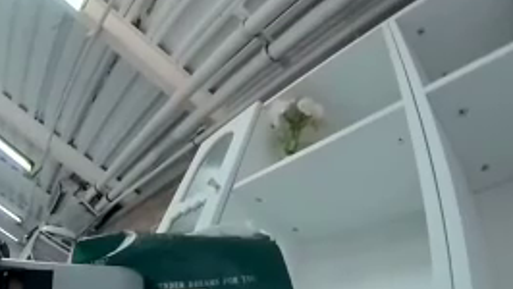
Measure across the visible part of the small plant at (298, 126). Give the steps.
Physical size ~ 12.9 cm
Edge pixels: (270, 126), (319, 126)
Size in the image = 319 - 270 = 49 px
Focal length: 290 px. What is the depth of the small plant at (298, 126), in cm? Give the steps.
Distance from the camera = focal length * physical size / size in the image = 290 * 12.9 / 49 = 76.3 cm
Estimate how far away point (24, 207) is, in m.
5.141
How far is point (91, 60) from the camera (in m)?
2.229
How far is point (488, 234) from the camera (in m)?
0.385
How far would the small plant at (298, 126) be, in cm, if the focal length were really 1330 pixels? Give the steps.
Distance from the camera = focal length * physical size / size in the image = 1330 * 12.9 / 49 = 350.1 cm
